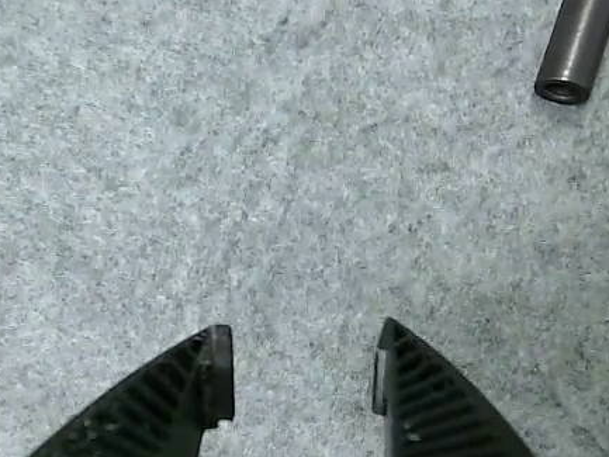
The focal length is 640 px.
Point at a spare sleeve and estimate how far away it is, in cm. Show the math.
Pixel: (577, 42)
Endpoints: (551, 37), (604, 54)
Apparent span = sqrt((604 - 551)**2 + (54 - 37)**2) = 56 px
True span ~ 1.6 cm
Depth = focal length * true span / apparent span = 640 * 1.6 / 56 = 18.3 cm
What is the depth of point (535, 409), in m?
0.194
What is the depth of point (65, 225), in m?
0.201
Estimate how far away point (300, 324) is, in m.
0.196
